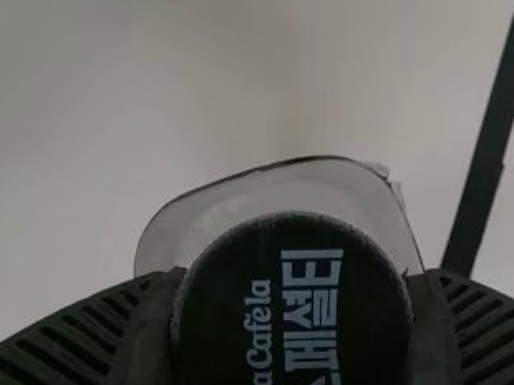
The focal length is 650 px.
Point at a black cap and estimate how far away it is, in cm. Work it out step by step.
Location: (294, 314)
Endpoints: (173, 333), (408, 333)
Apparent span = 408 − 173 = 235 px
True span ≈ 3.6 cm
Distance from the camera = focal length × true span / apparent span = 650 × 3.6 / 235 = 10.0 cm
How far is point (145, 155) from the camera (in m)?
0.357
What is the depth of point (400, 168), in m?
0.371
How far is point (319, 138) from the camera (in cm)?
36.8
